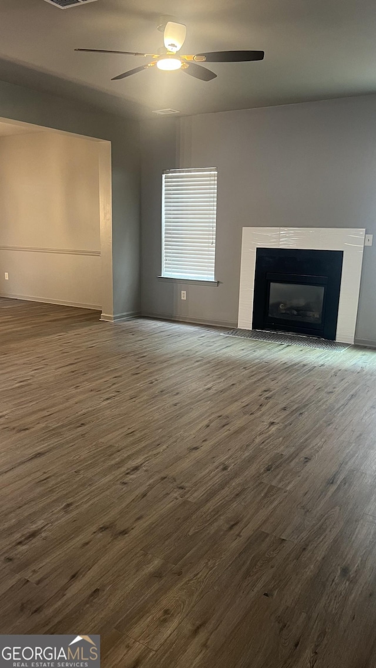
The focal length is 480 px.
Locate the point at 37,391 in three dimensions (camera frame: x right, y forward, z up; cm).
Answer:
(-121, 385, -46)

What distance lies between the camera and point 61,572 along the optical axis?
183cm

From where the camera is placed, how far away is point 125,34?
3.64 metres

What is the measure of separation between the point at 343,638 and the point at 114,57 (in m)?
4.31

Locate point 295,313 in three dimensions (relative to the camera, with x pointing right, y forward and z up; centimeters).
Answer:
(132, 591, 26)

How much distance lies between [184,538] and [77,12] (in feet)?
11.0

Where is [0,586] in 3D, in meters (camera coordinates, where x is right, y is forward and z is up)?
(-0.68, 1.74, -0.92)

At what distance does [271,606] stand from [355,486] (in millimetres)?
1009

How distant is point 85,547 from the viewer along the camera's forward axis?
1967 mm

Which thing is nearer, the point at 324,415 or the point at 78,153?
the point at 324,415

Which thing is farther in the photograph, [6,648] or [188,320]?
[188,320]

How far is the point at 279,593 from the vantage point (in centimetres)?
175

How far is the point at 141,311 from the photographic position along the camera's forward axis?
7293 millimetres

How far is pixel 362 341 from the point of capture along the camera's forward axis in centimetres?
554

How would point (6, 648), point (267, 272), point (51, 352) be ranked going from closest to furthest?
point (6, 648) → point (51, 352) → point (267, 272)

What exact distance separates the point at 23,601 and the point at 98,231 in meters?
6.47

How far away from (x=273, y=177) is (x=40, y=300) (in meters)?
4.73

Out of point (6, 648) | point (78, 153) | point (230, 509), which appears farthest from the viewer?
point (78, 153)

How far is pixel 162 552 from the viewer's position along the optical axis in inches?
76.8

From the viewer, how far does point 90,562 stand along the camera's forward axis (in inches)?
74.2

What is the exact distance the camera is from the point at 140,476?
8.36 feet

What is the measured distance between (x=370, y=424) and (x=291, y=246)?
3.01 metres
